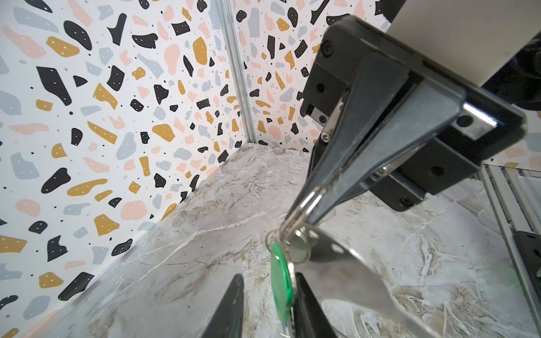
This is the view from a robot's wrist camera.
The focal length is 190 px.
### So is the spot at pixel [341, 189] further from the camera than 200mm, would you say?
No.

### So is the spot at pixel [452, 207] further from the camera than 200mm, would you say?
Yes.

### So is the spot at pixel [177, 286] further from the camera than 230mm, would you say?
Yes.

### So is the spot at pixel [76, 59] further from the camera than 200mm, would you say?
Yes.

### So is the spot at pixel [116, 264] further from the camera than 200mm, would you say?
Yes.

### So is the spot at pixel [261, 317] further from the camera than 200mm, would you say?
Yes.

